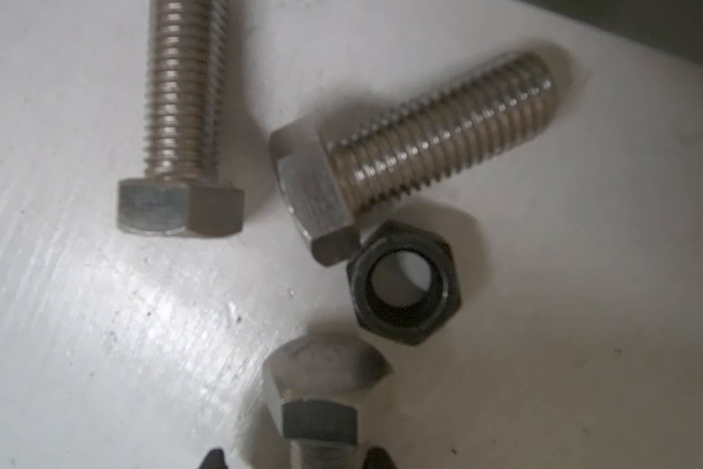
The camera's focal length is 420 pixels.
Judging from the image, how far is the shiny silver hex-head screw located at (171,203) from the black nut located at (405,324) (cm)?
The direct distance between the shiny silver hex-head screw located at (171,203) and the black nut located at (405,324) works out to 5cm.
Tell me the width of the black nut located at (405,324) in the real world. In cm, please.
A grasp on the black nut located at (405,324) requires a jaw opening of about 2cm.
